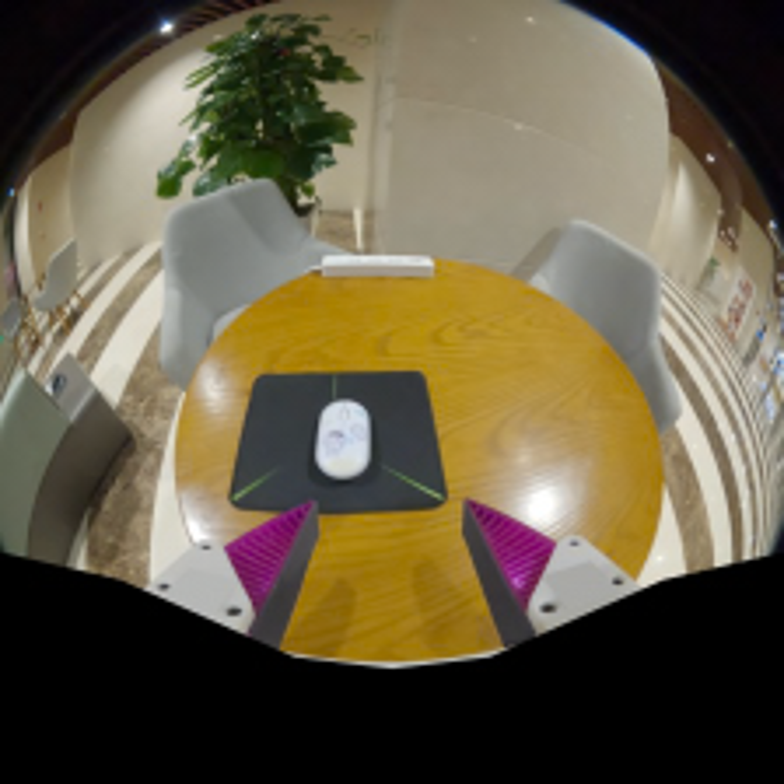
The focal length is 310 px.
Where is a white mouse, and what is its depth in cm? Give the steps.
Location: (344, 425)
Edges: (316, 439), (369, 439)
Span in the image = 369 - 316 = 53 px
Physical span ~ 5.9 cm
Distance = focal length * physical span / span in the image = 310 * 5.9 / 53 = 34.5 cm
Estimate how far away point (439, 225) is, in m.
0.991
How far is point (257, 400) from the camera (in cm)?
38.9
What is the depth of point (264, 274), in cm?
103.5
